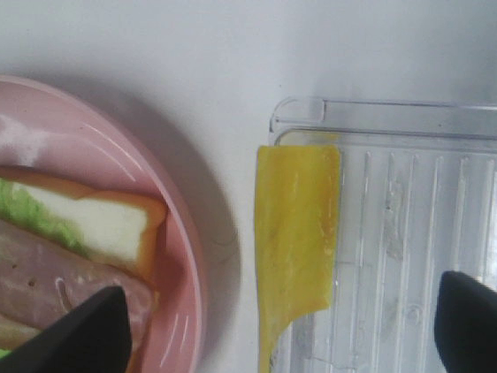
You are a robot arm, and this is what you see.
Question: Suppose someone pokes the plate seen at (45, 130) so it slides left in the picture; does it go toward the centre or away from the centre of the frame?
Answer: Away from the centre

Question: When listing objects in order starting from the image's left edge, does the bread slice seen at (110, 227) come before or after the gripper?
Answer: Before

